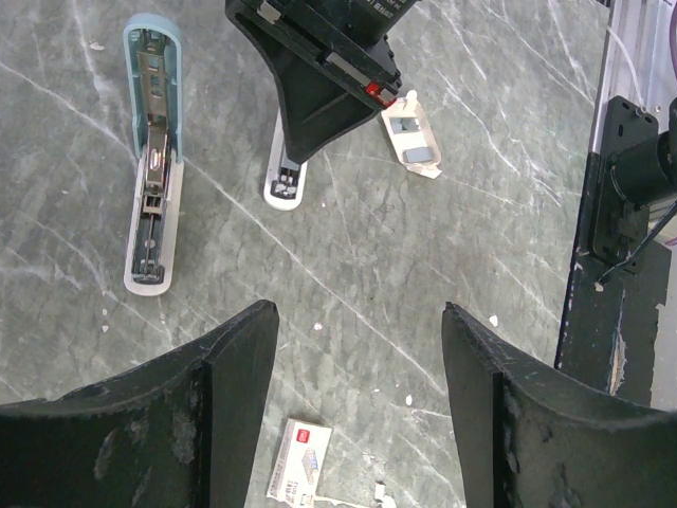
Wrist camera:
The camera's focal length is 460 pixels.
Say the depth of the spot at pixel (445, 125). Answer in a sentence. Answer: The spot at pixel (445, 125) sits 16.8 inches from the camera.
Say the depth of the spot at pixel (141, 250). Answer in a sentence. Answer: The spot at pixel (141, 250) sits 12.4 inches from the camera.
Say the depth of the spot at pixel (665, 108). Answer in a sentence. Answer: The spot at pixel (665, 108) sits 20.6 inches from the camera.
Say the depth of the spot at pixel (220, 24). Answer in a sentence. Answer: The spot at pixel (220, 24) sits 15.2 inches from the camera.
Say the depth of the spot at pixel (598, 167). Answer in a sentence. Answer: The spot at pixel (598, 167) sits 18.4 inches from the camera.
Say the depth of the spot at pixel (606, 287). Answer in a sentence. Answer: The spot at pixel (606, 287) sits 17.3 inches from the camera.
